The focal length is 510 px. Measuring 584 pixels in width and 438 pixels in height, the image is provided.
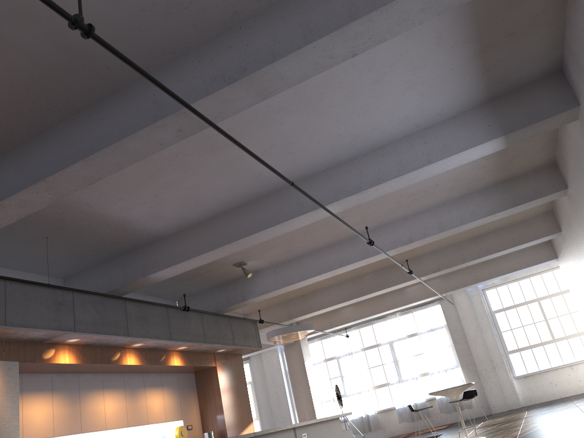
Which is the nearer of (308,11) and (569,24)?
(308,11)

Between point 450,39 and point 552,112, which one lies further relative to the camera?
point 552,112

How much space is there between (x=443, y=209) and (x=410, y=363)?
9.21m

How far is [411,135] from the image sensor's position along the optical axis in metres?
6.44

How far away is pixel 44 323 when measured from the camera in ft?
21.1

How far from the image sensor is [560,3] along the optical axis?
480cm

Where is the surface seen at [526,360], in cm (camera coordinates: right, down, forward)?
(664, 408, 1576)

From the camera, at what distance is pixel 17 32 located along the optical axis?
373 cm

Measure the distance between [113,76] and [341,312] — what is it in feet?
39.2

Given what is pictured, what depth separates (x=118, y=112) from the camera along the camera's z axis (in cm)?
447

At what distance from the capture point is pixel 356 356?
1761cm

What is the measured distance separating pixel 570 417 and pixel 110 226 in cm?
821

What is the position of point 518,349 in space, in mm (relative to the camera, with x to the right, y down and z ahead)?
(6456, 3779, 15925)

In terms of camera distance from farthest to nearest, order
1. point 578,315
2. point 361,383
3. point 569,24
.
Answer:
point 361,383 > point 578,315 > point 569,24

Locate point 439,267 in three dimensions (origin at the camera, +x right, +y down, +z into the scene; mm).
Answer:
(2926, 872, 11678)

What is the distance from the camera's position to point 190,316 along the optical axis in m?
9.31

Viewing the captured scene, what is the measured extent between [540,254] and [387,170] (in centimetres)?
887

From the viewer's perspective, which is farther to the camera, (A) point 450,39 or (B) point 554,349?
(B) point 554,349

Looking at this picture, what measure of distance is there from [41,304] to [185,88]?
13.0ft

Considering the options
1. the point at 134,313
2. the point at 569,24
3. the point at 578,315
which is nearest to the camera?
the point at 569,24

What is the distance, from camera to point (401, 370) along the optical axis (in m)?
16.9

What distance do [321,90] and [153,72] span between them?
5.53 feet

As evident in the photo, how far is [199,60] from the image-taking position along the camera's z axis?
4.23m
